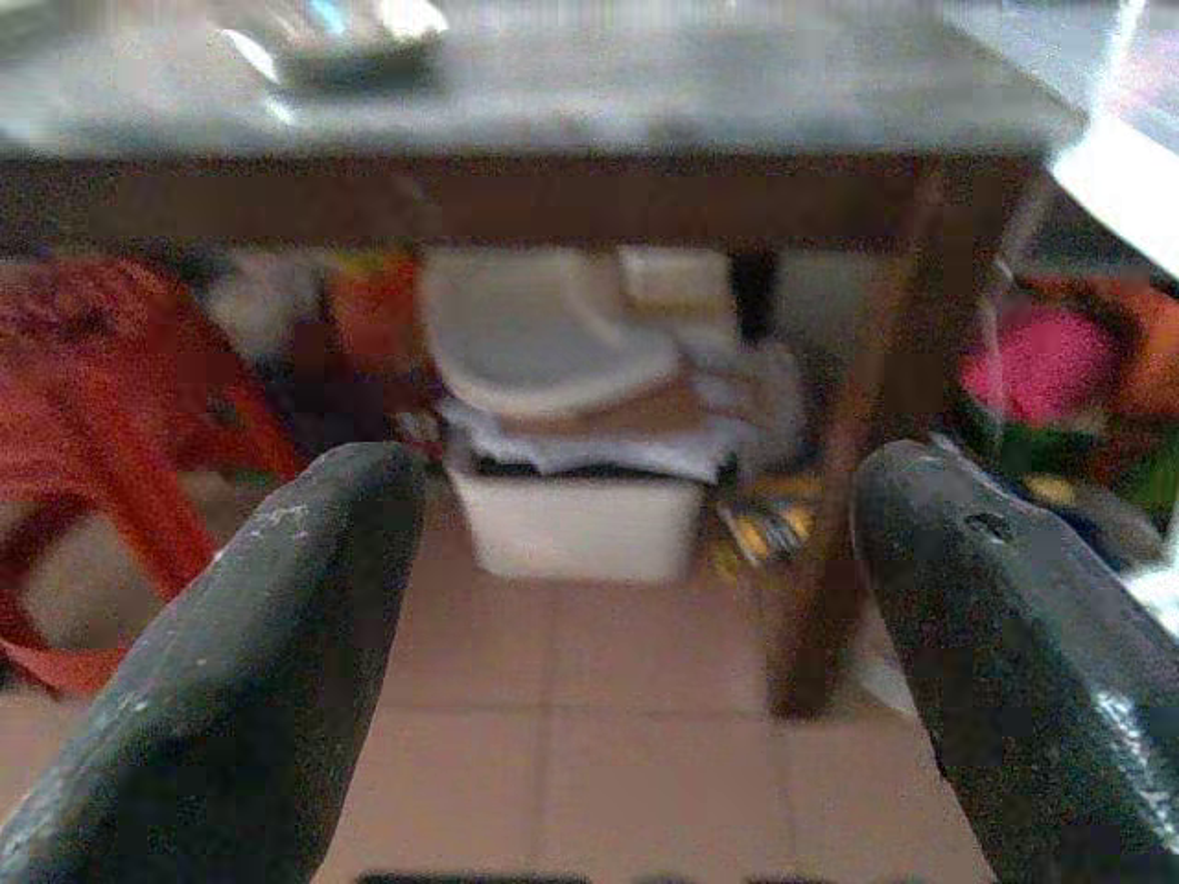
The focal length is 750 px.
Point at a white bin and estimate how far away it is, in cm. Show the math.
Pixel: (570, 498)
Endpoints: (464, 518), (694, 538)
Span in pixels = sqrt((694 - 464)^2 + (538 - 518)^2) = 231 px
Actual span ≈ 30.1 cm
Depth = focal length * actual span / span in pixels = 750 * 30.1 / 231 = 97.7 cm
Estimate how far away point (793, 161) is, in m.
0.415
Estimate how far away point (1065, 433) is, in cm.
90.7
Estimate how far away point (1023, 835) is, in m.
0.066
